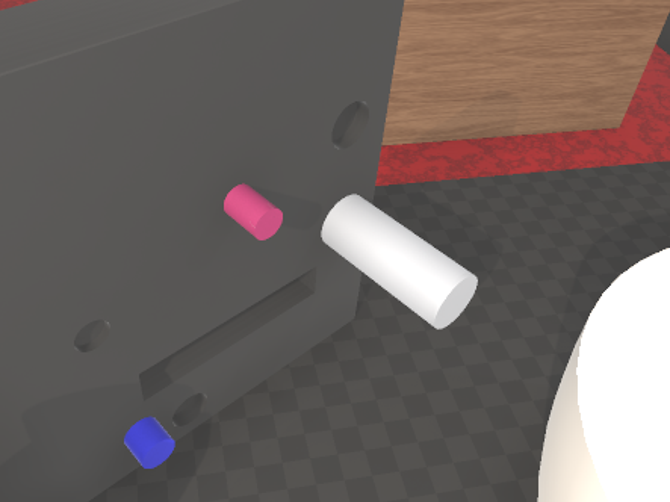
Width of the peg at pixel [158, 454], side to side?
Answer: 1.7 cm
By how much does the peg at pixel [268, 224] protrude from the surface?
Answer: 1.8 cm
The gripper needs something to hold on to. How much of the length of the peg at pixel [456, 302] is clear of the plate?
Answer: 6.8 cm
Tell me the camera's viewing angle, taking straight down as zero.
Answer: 47 deg
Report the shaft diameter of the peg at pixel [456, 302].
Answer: 2.7 cm
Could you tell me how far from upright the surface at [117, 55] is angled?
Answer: 0 deg
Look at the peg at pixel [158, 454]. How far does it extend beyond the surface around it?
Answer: 1.4 cm
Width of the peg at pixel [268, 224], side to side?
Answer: 1.4 cm
